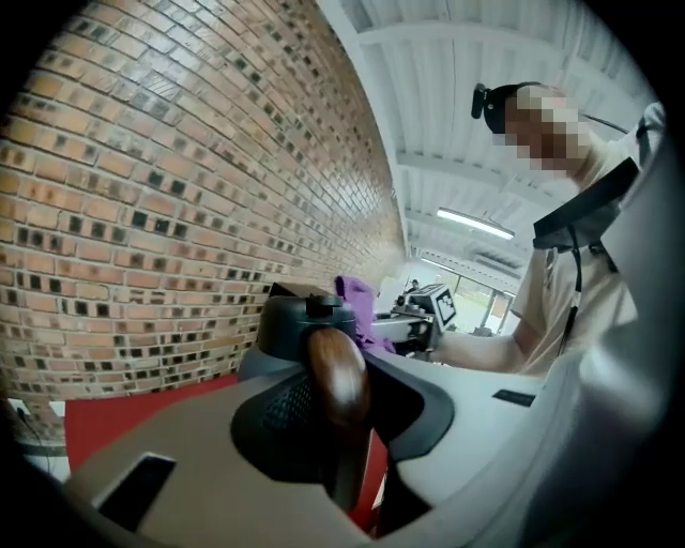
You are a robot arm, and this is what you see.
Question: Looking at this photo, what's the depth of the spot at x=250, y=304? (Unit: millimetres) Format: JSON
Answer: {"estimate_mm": 760}

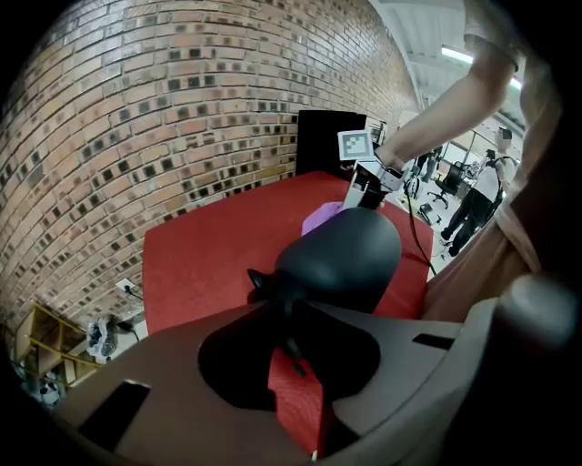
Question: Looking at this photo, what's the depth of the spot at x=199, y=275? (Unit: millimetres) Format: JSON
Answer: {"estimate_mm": 238}

